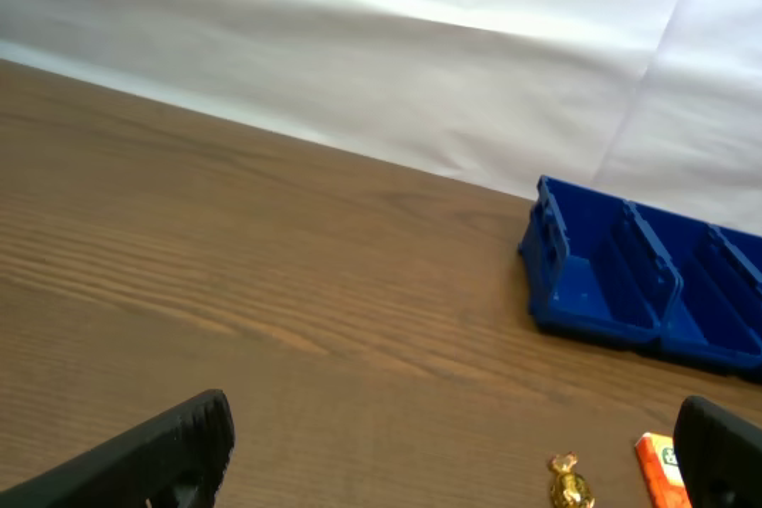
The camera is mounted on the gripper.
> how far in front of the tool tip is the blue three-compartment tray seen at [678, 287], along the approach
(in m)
Close to 0.253 m.
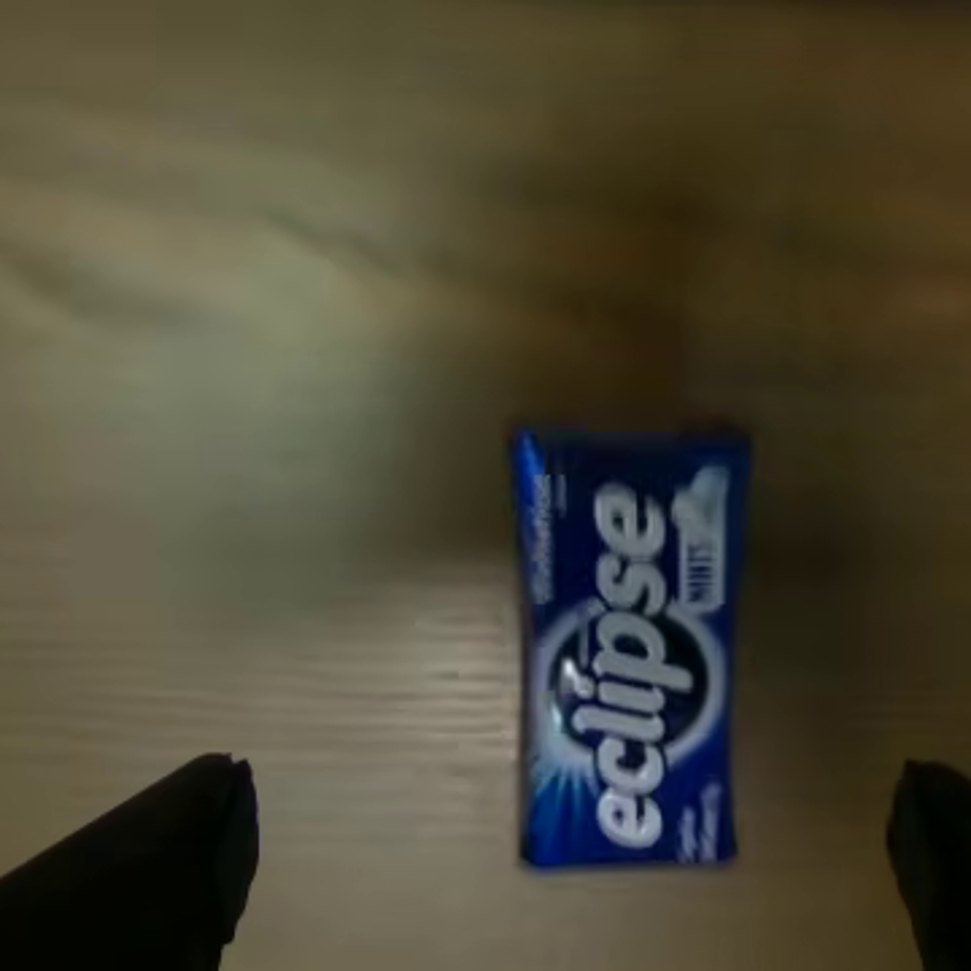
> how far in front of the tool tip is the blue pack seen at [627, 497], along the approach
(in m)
Close to 0.044 m.
